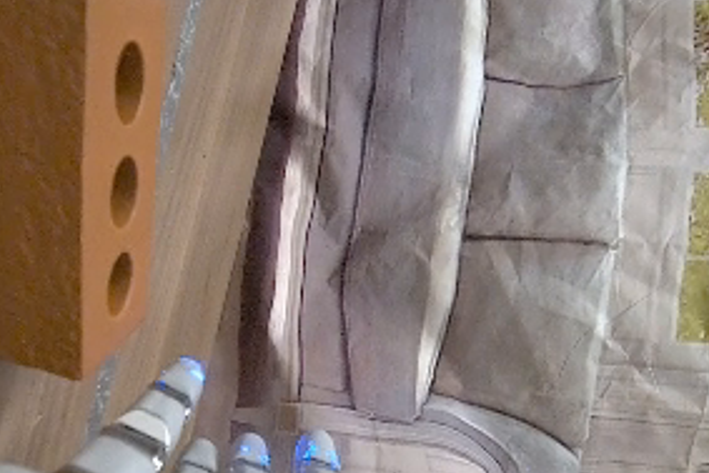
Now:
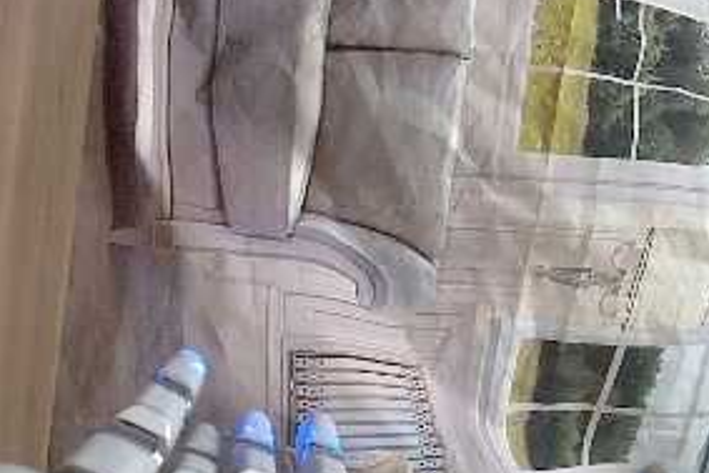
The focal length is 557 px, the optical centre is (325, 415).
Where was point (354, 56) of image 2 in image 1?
[492, 245]
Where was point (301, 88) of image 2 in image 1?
[436, 275]
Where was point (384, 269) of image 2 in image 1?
[517, 456]
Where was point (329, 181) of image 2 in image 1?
[459, 363]
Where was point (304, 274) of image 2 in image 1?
[432, 461]
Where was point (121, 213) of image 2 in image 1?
[247, 392]
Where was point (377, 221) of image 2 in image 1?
[510, 406]
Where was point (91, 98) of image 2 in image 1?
[230, 284]
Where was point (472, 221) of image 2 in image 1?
[622, 411]
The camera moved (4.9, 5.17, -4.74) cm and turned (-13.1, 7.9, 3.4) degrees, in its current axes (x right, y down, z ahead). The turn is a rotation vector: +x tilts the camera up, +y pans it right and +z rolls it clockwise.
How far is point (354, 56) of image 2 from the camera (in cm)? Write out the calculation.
Same point in image 1: (492, 245)
Lens distortion: small, but non-square pixels can throw off triangulation
Depth by eye ≈ 57.1 cm
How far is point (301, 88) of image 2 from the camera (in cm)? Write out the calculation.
Same point in image 1: (436, 275)
Lens distortion: small, but non-square pixels can throw off triangulation
Depth by eye ≈ 58.0 cm
